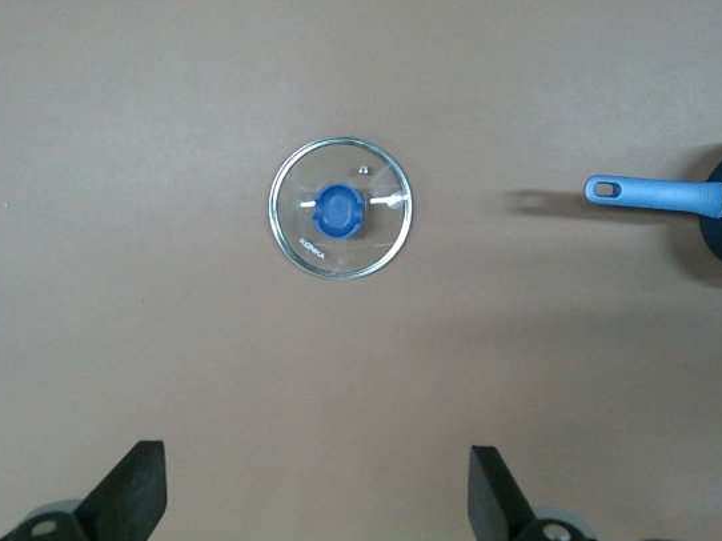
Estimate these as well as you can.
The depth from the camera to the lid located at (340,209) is 578 mm.
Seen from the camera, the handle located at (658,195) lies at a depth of 533 mm.
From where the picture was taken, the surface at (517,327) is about 655 mm away.
